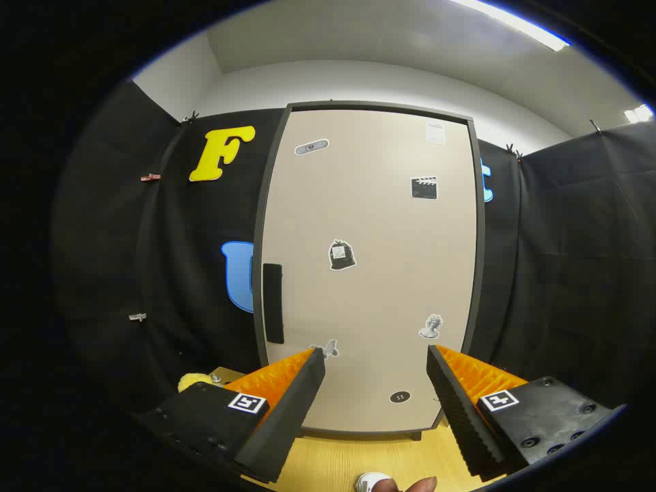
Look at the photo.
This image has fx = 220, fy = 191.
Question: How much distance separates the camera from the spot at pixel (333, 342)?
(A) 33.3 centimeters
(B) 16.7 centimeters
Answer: (A)

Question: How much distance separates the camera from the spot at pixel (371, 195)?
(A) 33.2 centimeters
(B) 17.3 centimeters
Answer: (A)

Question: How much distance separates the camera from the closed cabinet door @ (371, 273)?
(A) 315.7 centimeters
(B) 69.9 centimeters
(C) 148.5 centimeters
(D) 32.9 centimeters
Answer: (D)

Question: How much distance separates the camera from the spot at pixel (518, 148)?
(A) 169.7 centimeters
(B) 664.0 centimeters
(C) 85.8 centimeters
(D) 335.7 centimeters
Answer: (C)

